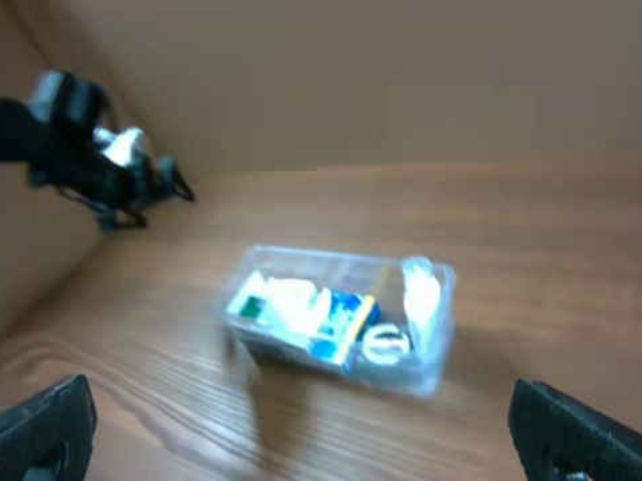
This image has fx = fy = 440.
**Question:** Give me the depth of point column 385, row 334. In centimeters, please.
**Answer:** 54.1 cm

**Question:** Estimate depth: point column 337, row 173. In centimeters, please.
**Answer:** 94.6 cm

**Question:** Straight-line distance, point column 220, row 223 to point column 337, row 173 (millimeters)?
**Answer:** 280 mm

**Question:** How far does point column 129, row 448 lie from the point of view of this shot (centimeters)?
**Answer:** 57.5 cm

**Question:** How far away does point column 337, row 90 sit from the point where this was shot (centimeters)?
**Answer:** 82.6 cm

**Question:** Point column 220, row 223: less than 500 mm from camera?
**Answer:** no

